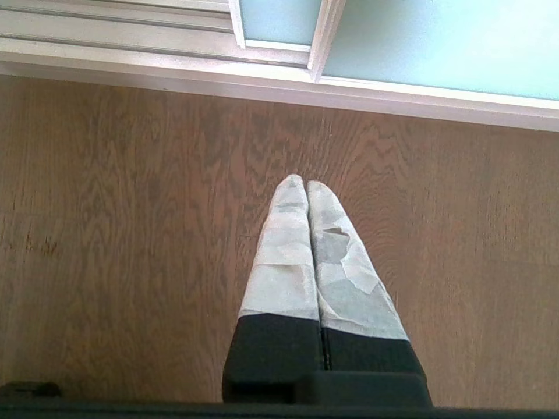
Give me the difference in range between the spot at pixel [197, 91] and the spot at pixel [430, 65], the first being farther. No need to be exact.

Around 12cm deeper.

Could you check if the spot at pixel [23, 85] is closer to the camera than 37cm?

no

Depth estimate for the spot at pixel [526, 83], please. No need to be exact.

Close to 53cm.

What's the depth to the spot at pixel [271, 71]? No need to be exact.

The spot at pixel [271, 71] sits about 57cm away.

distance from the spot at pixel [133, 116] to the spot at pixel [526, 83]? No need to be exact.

Close to 59cm.

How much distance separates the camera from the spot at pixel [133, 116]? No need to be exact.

Estimated at 61cm.

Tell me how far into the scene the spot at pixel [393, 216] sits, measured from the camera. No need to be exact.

I'd say 64cm.

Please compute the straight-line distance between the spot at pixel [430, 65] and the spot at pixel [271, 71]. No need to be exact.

~22cm

